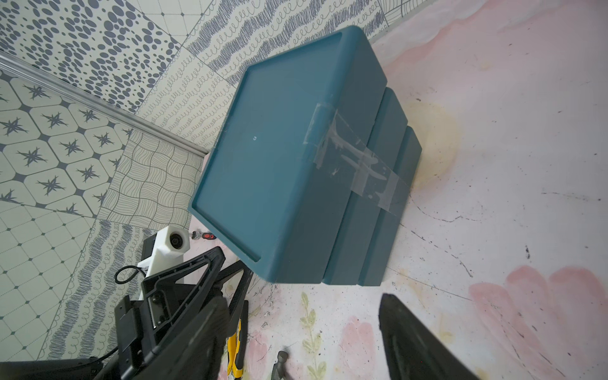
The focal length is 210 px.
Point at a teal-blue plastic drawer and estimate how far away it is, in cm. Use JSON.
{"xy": [271, 203], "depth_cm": 17.7}
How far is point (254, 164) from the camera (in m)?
0.210
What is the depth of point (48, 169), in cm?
57.5
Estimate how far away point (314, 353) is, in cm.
34.1
